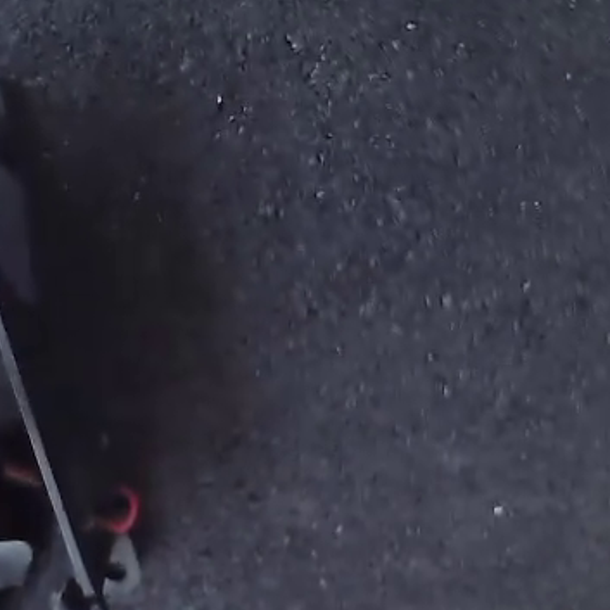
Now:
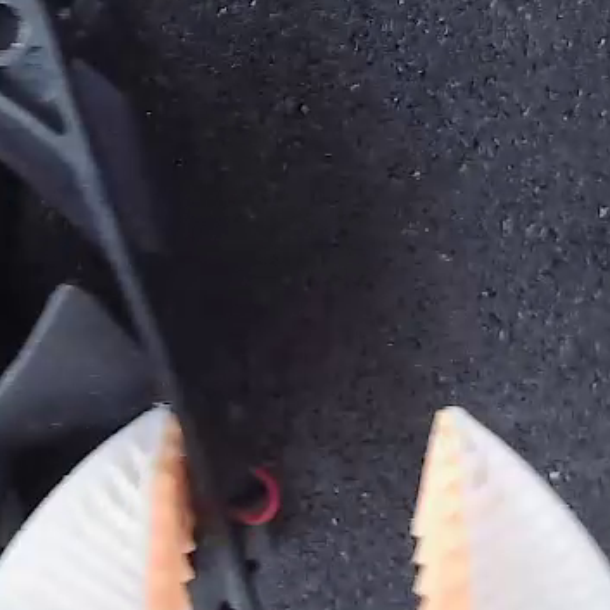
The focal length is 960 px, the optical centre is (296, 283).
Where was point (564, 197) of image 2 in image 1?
[491, 277]
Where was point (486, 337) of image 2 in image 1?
[433, 394]
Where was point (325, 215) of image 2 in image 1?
[299, 297]
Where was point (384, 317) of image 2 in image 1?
[349, 379]
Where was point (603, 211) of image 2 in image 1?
[525, 286]
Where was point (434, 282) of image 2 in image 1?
[388, 349]
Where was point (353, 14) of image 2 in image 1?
[315, 137]
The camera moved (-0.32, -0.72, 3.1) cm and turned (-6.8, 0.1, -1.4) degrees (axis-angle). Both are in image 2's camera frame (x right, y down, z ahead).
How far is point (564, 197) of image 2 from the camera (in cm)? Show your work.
Match in image 1: (491, 277)
Lens distortion: too large to triangulate
Depth by eye: about 11.8 cm
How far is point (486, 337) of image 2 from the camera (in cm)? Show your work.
Match in image 1: (433, 394)
Lens distortion: small
With the camera's turn undone = (433, 394) rotated by (6.8, -0.1, 1.4) degrees = (429, 283)
Disparity in x = 429 - 486 = -57 px
Pixels from centre = 429 - 296 = 133 px
Depth = (focal length * move right - pixels from centre * move ahead) / disparity = (960 * (-0.32) - 133 * 3.1) / (-57) = (-307.2 - 412.3) / (-57) = -719.5 / (-57) = 12.6 cm
